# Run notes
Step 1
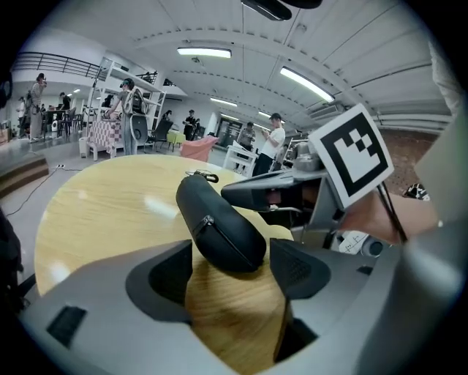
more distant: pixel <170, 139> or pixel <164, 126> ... pixel <170, 139>
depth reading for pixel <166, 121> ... 2.3 m
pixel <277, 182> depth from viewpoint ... 0.1 m
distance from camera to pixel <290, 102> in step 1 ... 2.9 m
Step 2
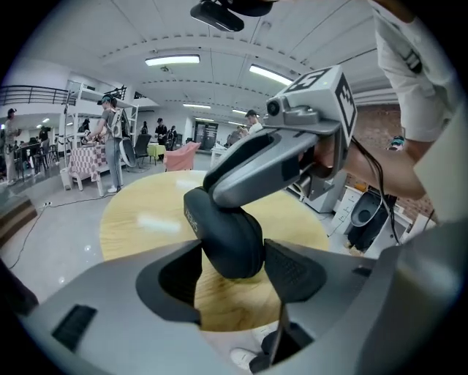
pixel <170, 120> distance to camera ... 4.5 m
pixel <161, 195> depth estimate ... 0.3 m
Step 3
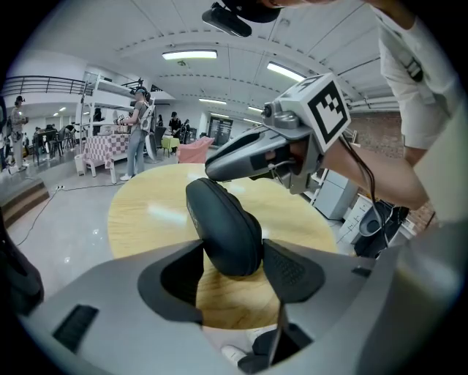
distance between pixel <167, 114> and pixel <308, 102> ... 6.7 m
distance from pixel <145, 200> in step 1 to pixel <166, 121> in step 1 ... 3.1 m
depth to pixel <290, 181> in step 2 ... 0.1 m
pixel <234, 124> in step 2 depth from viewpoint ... 4.9 m
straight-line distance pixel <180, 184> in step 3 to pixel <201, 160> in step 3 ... 2.1 m
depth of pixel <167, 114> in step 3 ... 4.5 m
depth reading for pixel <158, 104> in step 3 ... 4.2 m
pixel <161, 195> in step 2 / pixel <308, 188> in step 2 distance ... 0.3 m
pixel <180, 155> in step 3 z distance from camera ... 2.0 m
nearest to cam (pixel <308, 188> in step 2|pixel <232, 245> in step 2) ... pixel <232, 245> in step 2
